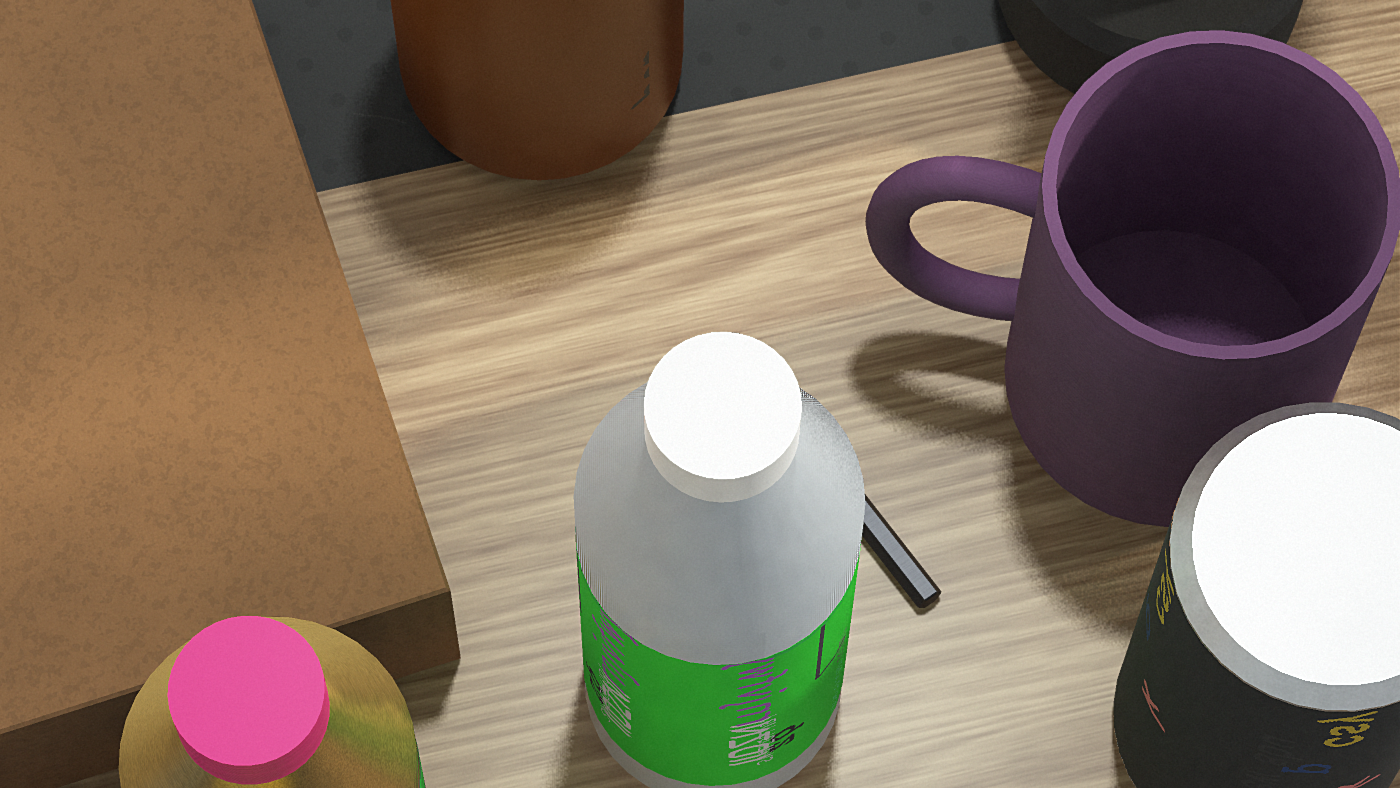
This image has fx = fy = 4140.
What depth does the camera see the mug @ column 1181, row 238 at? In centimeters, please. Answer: 98.7 centimeters
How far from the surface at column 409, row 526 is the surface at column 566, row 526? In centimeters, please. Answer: 6.3 centimeters
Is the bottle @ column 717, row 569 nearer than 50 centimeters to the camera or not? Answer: no
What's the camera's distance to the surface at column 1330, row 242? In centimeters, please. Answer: 93.9 centimeters
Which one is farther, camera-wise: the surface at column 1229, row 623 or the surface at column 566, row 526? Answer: the surface at column 566, row 526
